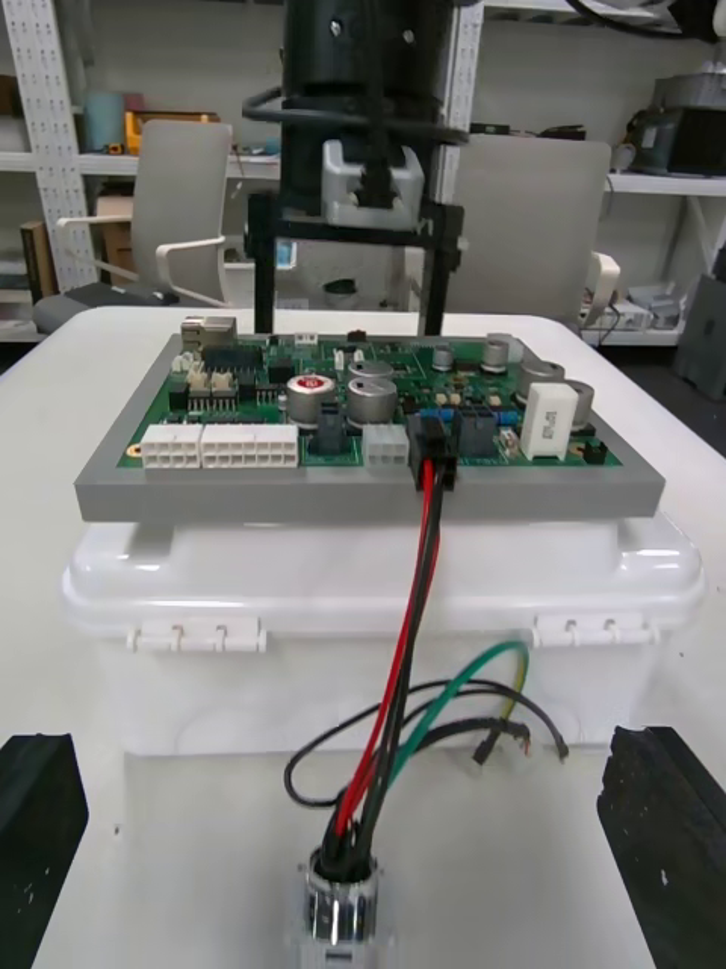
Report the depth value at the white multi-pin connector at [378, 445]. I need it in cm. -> 19.4 cm
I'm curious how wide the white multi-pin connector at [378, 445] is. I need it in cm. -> 1.5 cm
